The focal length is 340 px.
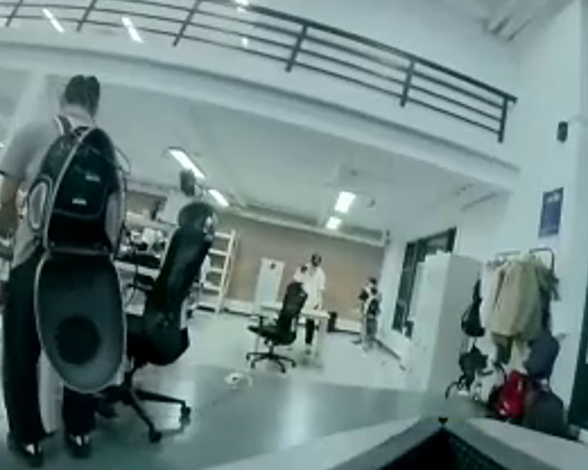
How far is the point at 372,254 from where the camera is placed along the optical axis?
699.3 cm

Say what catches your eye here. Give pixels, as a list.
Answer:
- balcony railing [234, 39]
- backpack [64, 254]

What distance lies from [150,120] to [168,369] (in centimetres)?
306.5

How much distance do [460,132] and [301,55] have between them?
1.939 metres

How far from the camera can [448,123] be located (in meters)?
3.266

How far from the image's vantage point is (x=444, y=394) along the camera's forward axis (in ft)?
10.062

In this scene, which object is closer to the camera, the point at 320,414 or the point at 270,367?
the point at 320,414

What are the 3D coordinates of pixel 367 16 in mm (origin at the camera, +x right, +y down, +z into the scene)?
(707, -2682, 3798)

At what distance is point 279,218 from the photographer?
7.408 metres

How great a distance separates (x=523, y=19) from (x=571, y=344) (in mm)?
4027

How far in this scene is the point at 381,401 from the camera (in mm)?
2759

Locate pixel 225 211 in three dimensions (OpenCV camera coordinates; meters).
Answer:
(-1.421, -0.484, 7.459)

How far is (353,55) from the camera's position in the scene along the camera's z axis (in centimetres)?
361.8

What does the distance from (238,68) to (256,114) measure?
0.476m

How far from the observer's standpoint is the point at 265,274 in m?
6.986

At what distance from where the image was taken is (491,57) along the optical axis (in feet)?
12.095

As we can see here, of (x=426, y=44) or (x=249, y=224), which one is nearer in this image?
(x=426, y=44)

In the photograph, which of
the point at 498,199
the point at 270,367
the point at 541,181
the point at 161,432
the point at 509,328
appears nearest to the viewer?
the point at 161,432
